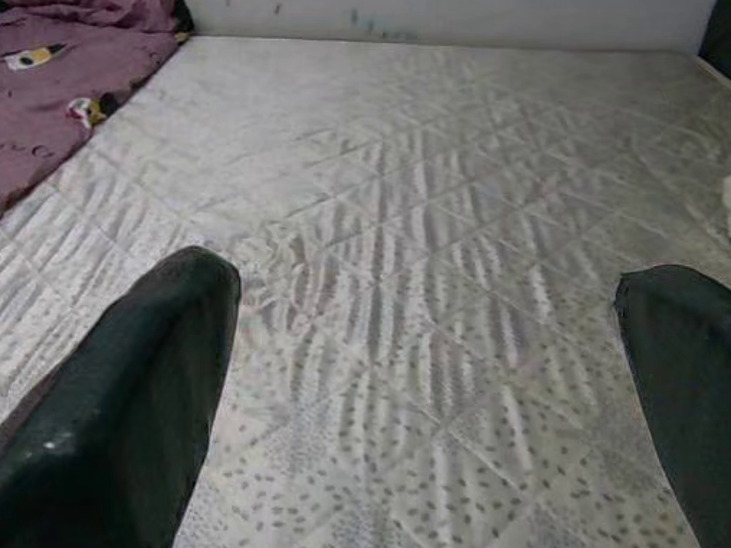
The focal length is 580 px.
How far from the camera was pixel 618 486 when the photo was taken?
0.51m

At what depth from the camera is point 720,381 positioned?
7.5cm

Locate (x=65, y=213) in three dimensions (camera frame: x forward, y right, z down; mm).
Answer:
(815, -413, -84)

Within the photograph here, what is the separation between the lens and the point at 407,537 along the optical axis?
0.47 meters

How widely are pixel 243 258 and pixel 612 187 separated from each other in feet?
1.87

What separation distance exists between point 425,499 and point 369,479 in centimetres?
5.0

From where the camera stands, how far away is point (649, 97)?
117.8 centimetres

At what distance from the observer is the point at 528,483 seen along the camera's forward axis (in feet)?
1.67

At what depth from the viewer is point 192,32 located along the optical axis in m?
1.41

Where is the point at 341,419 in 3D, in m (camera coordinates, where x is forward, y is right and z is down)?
(0.557, -0.022, 0.136)

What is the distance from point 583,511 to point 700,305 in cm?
46.9

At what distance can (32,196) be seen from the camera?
84.9cm

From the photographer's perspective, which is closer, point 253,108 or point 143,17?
point 253,108

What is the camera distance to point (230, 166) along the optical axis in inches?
36.43

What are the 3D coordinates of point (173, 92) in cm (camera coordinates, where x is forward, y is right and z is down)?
(114.3, -37.4, -35.4)

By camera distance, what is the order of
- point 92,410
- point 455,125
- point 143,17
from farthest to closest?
point 143,17
point 455,125
point 92,410

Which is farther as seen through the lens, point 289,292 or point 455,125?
point 455,125

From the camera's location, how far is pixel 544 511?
1.601 feet

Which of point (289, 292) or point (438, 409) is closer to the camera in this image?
point (438, 409)

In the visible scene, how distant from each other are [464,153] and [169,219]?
0.48m

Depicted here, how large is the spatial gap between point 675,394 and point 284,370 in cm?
53.7

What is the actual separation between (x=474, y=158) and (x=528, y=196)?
0.13 metres

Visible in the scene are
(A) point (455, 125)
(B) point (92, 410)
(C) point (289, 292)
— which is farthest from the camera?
(A) point (455, 125)
